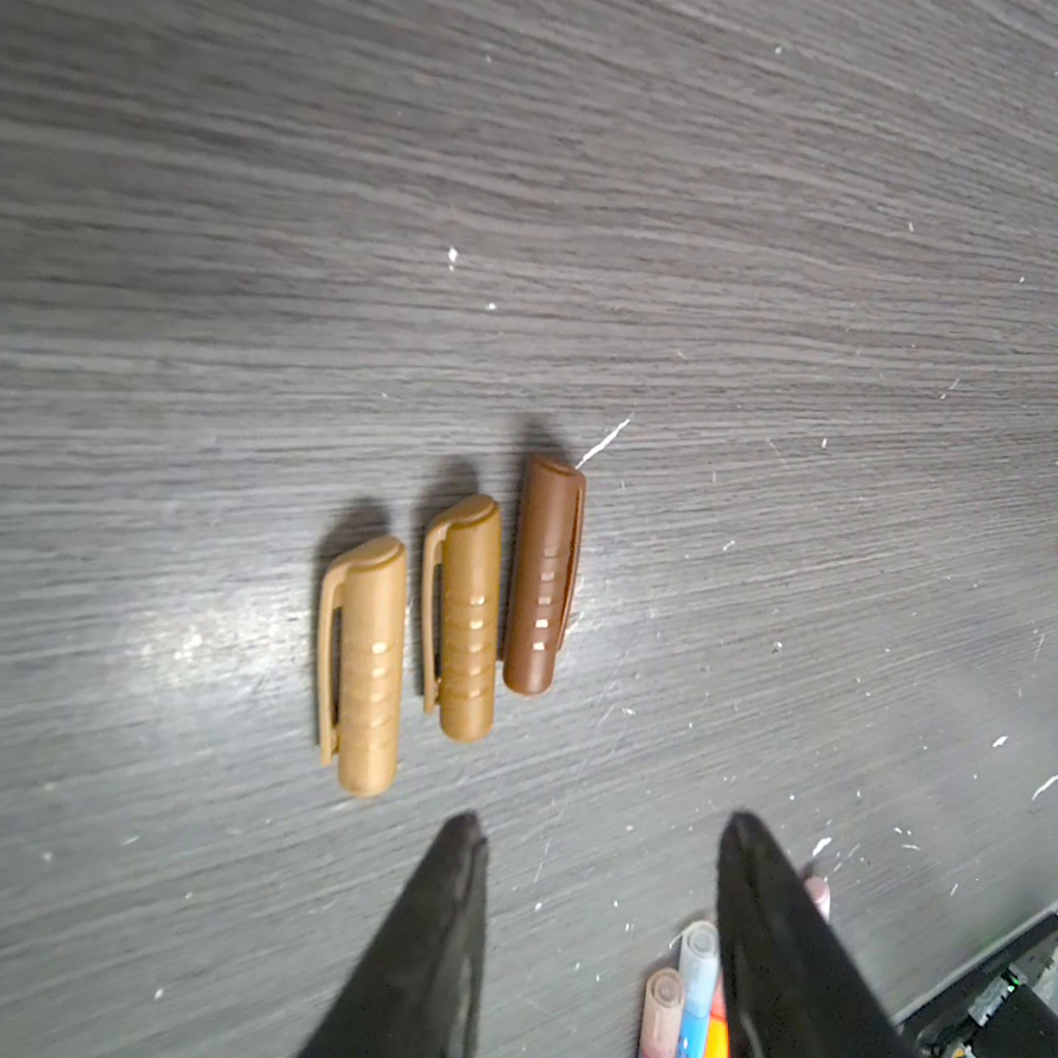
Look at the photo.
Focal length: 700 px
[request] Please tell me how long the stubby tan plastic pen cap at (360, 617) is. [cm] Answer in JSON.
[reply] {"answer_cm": 5.7}
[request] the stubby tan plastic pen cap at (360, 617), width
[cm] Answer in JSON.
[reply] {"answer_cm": 1.9}
